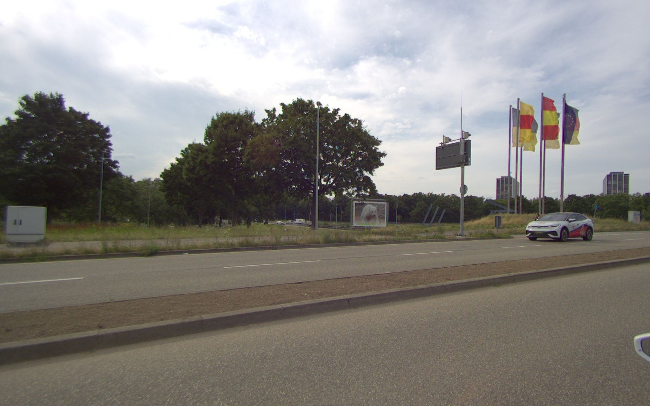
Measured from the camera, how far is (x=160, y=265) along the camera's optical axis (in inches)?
338

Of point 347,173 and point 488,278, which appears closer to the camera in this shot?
point 488,278

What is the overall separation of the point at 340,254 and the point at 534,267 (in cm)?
542

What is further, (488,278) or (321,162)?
(321,162)

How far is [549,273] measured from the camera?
741 centimetres

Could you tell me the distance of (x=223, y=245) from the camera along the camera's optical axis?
1292 centimetres

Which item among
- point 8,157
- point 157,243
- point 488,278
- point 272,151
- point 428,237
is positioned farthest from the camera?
point 8,157

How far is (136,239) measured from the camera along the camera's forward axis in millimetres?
14052

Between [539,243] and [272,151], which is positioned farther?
[272,151]

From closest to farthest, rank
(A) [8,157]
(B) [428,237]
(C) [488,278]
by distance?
(C) [488,278]
(B) [428,237]
(A) [8,157]

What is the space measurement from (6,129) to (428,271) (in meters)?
45.6

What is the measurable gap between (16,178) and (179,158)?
54.6ft

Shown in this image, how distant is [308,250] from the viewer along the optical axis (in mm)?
12120

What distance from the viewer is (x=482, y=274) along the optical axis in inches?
255

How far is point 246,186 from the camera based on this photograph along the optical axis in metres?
41.0

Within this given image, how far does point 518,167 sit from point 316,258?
62.5 m

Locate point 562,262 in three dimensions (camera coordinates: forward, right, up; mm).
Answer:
(7917, 5583, -1303)

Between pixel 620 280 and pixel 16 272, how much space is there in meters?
13.4

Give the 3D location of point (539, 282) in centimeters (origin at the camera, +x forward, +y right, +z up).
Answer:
(657, 417, -146)

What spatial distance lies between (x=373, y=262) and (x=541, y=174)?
2474 inches

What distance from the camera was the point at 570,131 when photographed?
5465 cm

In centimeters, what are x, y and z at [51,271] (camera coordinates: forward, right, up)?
(776, -643, -147)

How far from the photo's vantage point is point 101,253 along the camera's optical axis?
10.9 meters
